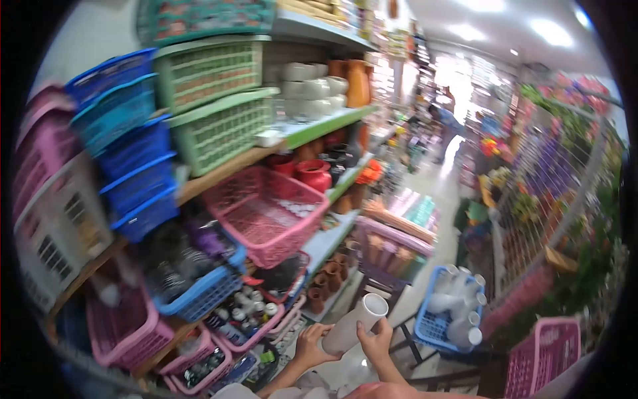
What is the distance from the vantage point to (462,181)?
304.8 centimetres

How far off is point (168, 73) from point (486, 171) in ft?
7.671

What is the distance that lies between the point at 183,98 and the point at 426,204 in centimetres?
103.1

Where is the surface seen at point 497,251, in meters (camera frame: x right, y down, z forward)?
(1.232, 0.383, 1.008)

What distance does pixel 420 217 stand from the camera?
84.2 cm

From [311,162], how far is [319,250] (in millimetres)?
564

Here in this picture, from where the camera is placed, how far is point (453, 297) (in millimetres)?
704

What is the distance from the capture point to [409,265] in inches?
28.29

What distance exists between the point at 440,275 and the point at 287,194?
84.4cm

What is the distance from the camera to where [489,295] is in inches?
32.92

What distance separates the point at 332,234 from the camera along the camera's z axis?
4.124 feet

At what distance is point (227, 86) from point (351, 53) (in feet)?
3.329

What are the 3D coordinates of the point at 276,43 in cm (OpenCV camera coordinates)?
(-27.4, -89.4, 90.4)

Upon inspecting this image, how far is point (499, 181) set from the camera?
4.122 feet

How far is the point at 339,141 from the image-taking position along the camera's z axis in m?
1.107

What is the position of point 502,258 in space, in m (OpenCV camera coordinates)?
(1.205, 0.405, 0.923)

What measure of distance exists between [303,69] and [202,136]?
66.2cm

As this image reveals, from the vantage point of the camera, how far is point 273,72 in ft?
2.657
